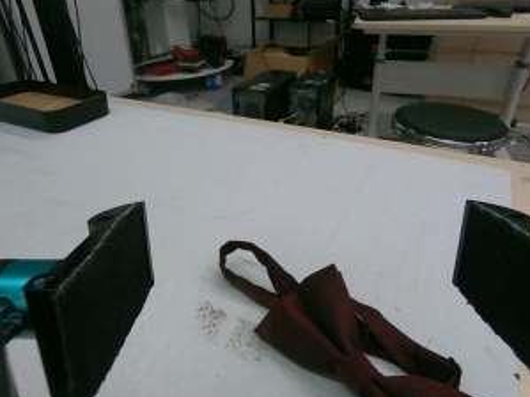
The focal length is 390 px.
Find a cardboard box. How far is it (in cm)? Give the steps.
Location: (273, 57)
Opposite edges: (245, 65), (333, 53)
Size in pixels = √((333 − 245)² + (65 − 53)²) = 89 px
Actual size ≈ 62.8 cm
Depth = focal length × actual size / size in pixels = 390 × 62.8 / 89 = 275.2 cm
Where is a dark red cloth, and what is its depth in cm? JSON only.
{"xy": [318, 326], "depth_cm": 20.5}
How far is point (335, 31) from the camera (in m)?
2.858
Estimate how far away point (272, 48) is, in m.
2.920
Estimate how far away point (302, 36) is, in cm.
329.0
